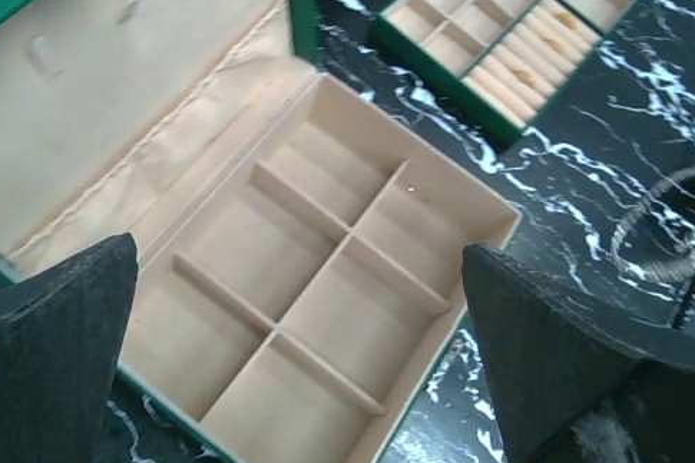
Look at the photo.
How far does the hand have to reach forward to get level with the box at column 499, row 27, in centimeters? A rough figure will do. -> 35
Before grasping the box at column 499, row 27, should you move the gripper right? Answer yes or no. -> Yes
